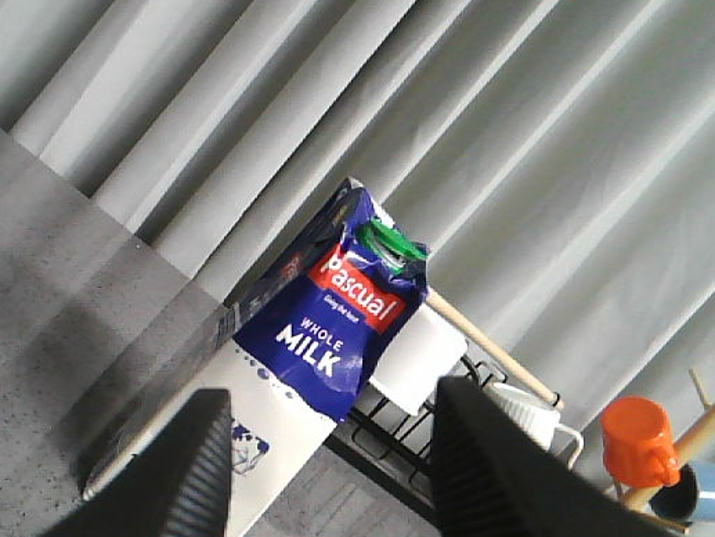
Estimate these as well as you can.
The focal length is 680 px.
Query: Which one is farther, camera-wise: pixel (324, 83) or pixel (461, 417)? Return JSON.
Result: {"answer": "pixel (324, 83)"}
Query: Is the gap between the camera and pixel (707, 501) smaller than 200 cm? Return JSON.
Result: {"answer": true}
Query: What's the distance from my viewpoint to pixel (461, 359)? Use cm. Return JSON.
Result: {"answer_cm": 66.6}
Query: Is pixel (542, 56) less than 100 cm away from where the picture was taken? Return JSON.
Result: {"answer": true}
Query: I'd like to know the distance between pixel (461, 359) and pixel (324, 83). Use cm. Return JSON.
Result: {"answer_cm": 33.3}
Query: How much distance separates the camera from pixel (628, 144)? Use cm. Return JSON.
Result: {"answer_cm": 82.0}
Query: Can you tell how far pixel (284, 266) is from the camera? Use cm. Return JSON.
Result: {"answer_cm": 35.3}
